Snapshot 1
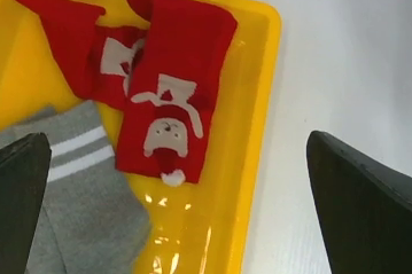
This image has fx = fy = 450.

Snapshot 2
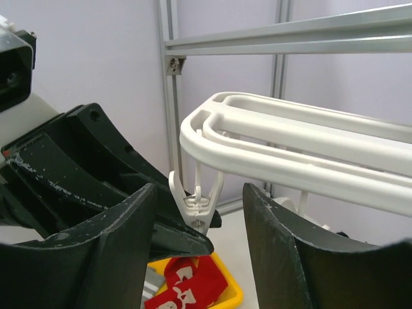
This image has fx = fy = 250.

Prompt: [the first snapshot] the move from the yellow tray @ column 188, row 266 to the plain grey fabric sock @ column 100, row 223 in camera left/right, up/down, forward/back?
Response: left 7.3 centimeters; up 4.2 centimeters; back 1.4 centimeters

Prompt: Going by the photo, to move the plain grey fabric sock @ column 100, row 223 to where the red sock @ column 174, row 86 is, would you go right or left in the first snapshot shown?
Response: right

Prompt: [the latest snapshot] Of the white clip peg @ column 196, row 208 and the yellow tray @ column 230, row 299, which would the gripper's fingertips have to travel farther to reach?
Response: the yellow tray

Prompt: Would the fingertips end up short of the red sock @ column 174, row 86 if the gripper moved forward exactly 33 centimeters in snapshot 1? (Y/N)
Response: N

